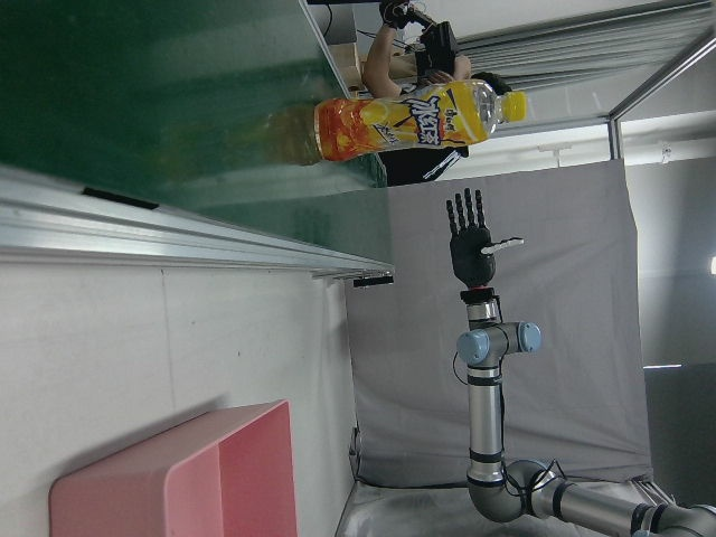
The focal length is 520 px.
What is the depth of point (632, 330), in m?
1.625
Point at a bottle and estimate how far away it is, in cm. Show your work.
Pixel: (453, 114)
Edges: (417, 92), (425, 146)
Apparent size = √((425 − 417)² + (146 − 92)²) = 55 px
Real size ≈ 5.4 cm
Depth = focal length × real size / apparent size = 520 × 5.4 / 55 = 51.1 cm
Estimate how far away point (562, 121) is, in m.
1.687
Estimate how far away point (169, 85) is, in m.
0.229
